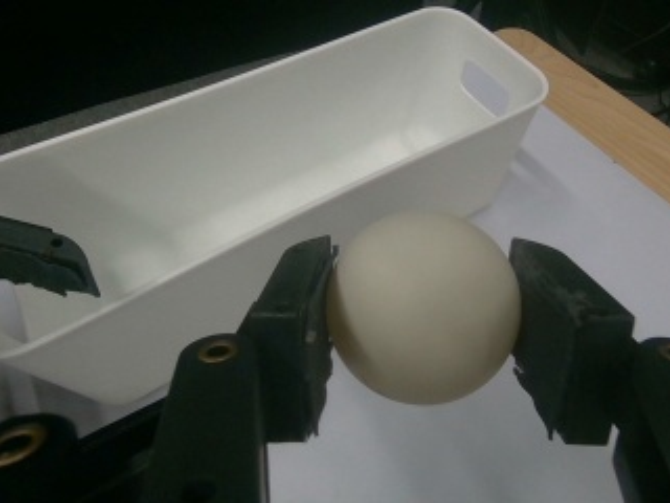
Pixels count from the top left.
Of the spot at x=313, y=271 and the spot at x=38, y=183, the camera is farther from the spot at x=38, y=183.
The direct distance between the spot at x=21, y=59 and the spot at x=38, y=183 works out to 106.9 cm.
The depth of the spot at x=49, y=89 is 112.8 cm.
The z-distance from the camera to the spot at x=21, y=59 is 105.6 cm.
Out of the spot at x=101, y=237 and the spot at x=604, y=177, closest to the camera is the spot at x=101, y=237.
The spot at x=604, y=177 and the spot at x=101, y=237 sit about 33.3 cm from each other.
